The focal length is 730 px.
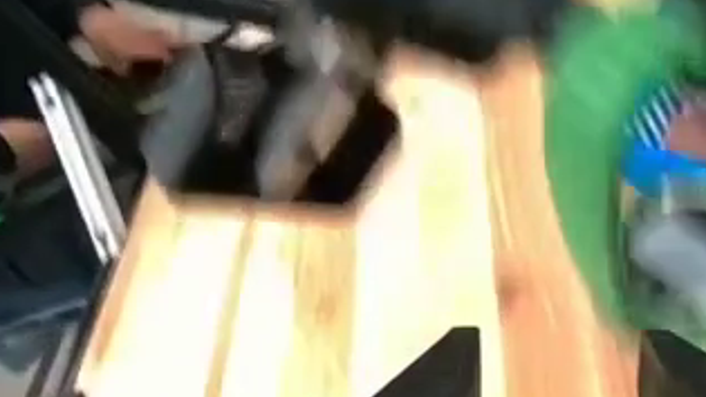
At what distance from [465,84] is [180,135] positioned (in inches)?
14.18

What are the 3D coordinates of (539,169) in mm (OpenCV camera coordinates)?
(105, -17, 400)

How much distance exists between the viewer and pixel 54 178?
0.748 meters

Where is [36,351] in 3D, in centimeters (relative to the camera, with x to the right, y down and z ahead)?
(-58.3, 29.0, 148.9)

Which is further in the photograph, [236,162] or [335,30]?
[236,162]

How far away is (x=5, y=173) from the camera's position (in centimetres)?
81.1

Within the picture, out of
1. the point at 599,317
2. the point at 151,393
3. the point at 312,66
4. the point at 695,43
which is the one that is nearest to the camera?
the point at 695,43

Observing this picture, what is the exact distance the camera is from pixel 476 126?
1.507ft

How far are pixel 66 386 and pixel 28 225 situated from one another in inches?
10.93

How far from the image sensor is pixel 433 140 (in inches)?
18.77

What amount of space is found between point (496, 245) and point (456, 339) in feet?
0.952

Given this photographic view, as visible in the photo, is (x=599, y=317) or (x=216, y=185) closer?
(x=216, y=185)

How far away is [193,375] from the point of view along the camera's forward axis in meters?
0.463

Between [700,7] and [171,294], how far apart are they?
1.572ft

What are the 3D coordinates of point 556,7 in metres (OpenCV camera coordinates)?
(0.036, -0.034, 0.126)

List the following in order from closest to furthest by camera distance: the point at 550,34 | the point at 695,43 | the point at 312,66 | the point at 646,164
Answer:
the point at 695,43, the point at 550,34, the point at 312,66, the point at 646,164

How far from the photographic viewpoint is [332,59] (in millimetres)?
166

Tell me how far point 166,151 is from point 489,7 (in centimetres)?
7.5

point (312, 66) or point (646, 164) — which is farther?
point (646, 164)

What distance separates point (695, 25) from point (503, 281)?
268 millimetres

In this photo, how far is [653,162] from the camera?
0.937 feet

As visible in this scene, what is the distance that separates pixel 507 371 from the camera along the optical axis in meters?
0.326

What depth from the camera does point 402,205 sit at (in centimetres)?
45.2
